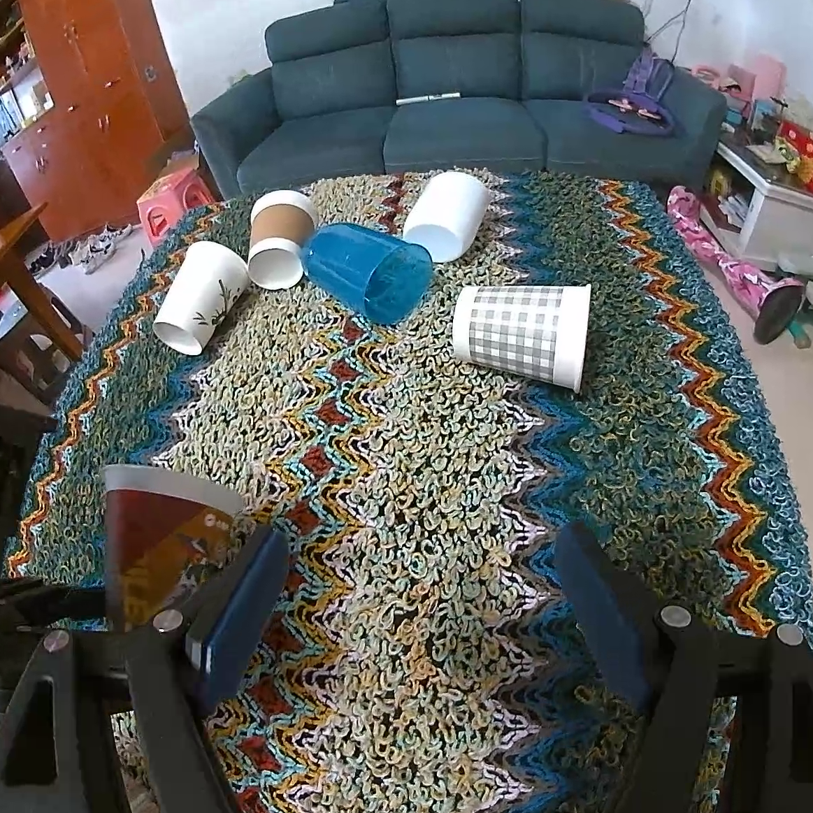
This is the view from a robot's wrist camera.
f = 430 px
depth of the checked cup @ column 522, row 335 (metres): 0.25
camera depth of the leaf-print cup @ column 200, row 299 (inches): 12
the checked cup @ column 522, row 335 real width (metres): 0.06
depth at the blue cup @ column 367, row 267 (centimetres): 29
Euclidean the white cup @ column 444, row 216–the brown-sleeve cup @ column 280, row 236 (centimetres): 14
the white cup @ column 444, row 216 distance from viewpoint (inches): 13
